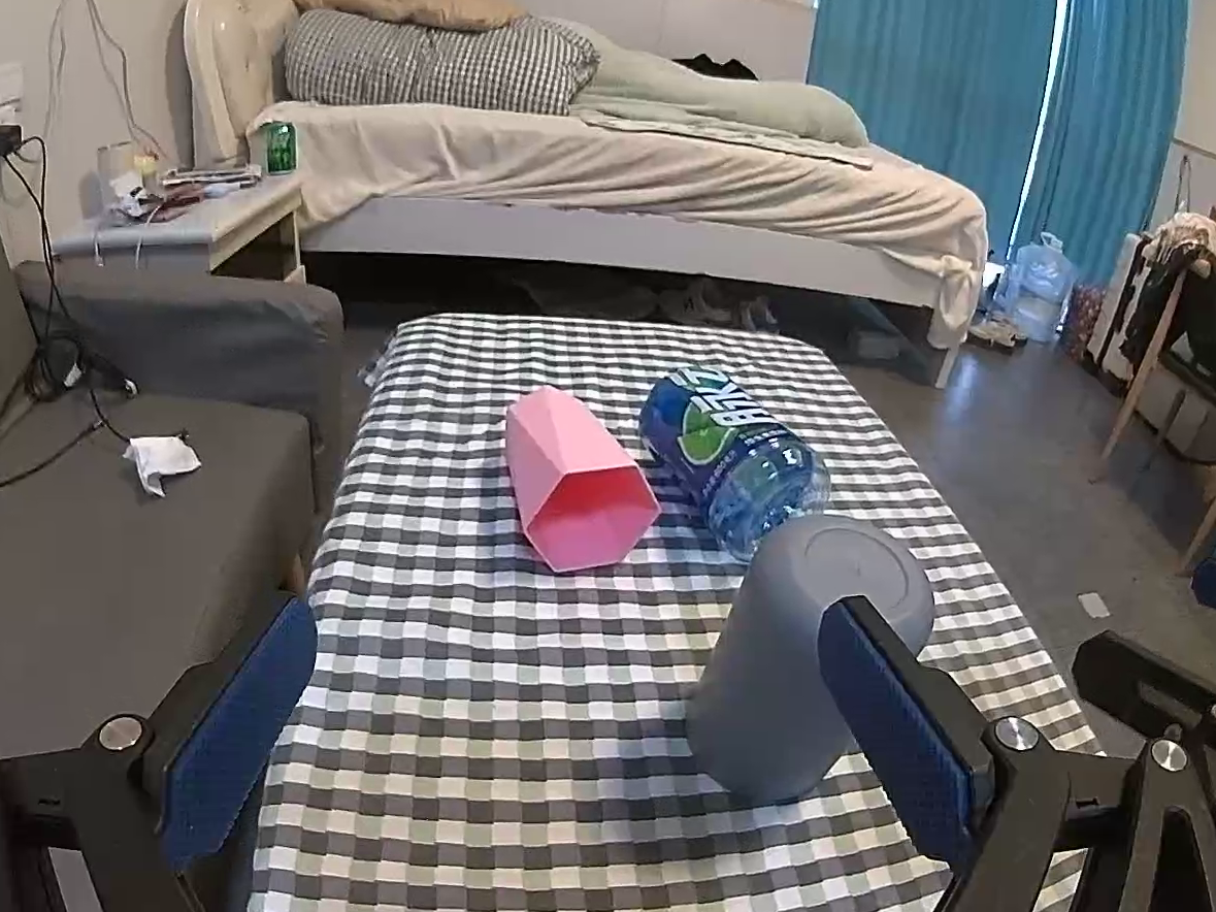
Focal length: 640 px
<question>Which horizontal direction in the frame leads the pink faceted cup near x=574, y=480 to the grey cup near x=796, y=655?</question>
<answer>right</answer>
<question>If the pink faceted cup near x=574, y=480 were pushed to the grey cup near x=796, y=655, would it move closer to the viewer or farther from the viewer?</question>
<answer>closer</answer>
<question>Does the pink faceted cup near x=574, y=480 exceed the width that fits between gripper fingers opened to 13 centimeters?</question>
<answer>no</answer>
